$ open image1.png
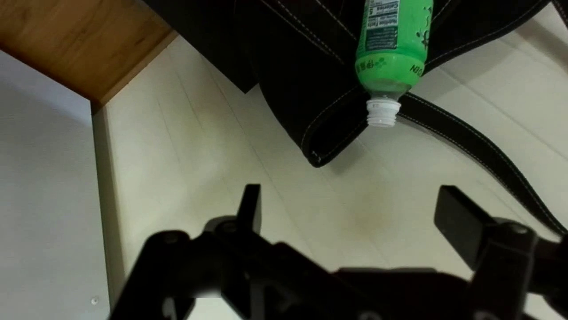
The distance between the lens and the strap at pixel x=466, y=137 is 17.2 in.
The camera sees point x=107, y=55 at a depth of 36.9 in.
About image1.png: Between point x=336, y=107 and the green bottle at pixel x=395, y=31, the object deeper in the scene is point x=336, y=107.
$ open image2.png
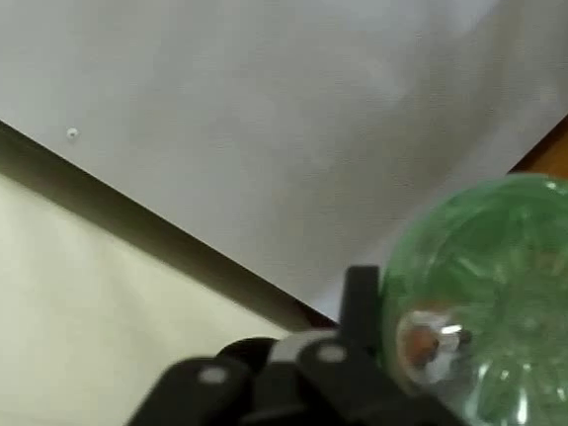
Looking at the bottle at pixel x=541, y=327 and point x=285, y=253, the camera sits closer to the bottle at pixel x=541, y=327.
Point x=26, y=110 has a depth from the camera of 31.2 in.
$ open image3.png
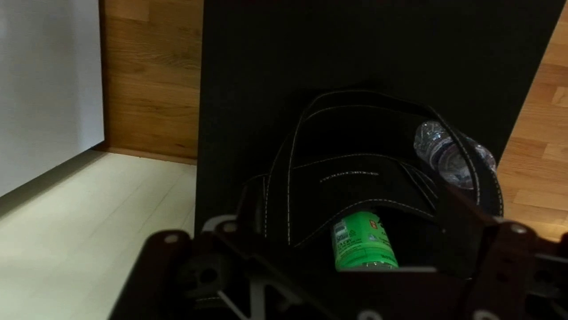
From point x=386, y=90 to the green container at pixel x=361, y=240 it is 11.6 in.
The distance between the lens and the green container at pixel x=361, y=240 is 14.1 in.
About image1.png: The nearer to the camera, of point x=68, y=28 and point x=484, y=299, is point x=484, y=299.
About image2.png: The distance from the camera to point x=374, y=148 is 40.9 in.
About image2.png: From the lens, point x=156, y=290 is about 36.1 in away.
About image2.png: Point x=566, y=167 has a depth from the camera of 47.7 in.
